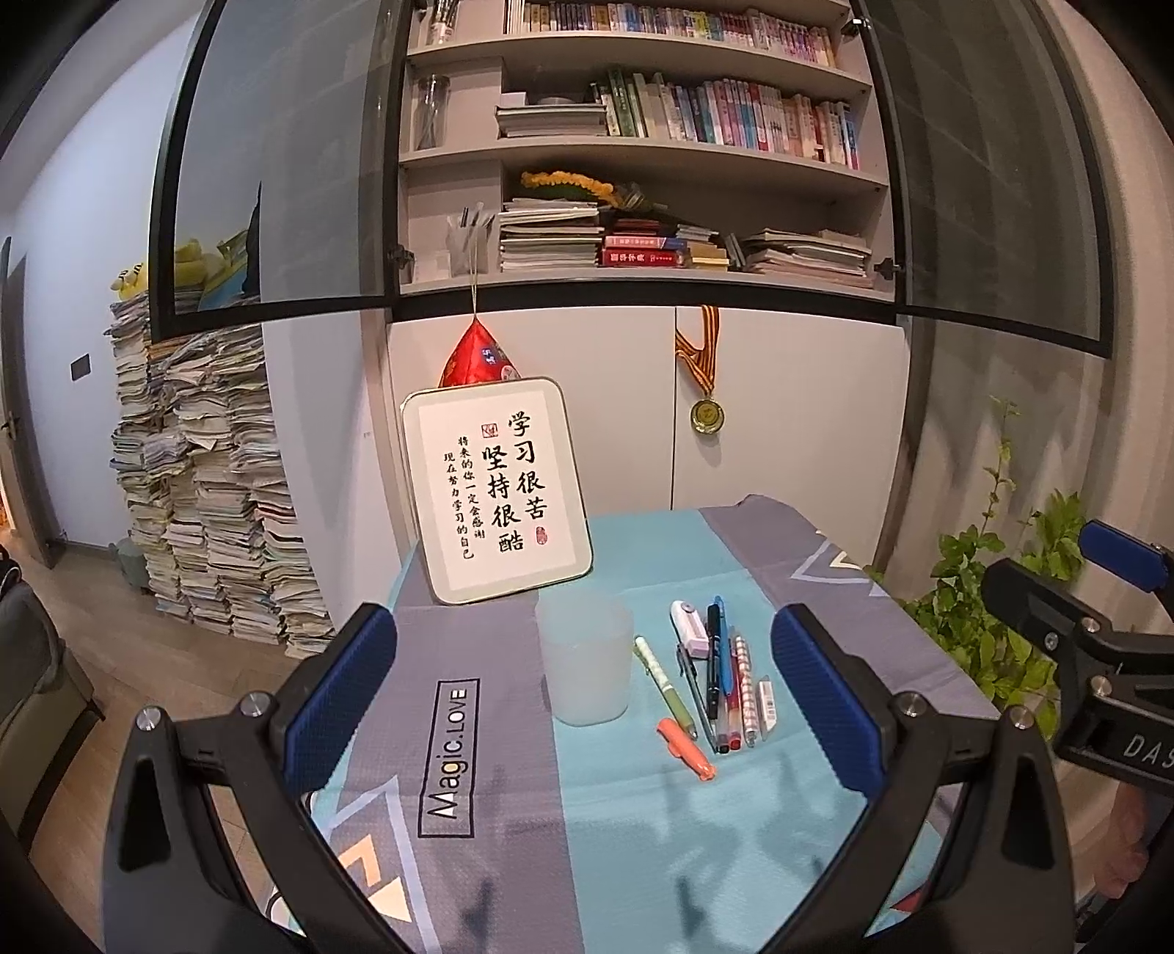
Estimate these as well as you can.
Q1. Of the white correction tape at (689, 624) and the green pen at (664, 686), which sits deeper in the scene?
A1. white correction tape

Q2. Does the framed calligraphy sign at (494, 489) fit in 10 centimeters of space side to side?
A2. no

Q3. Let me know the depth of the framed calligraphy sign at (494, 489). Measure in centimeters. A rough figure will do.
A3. 50

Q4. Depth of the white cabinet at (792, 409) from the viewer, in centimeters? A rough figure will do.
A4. 81

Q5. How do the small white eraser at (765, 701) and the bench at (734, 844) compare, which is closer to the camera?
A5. bench

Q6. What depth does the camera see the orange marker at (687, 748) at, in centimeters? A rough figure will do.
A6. 29

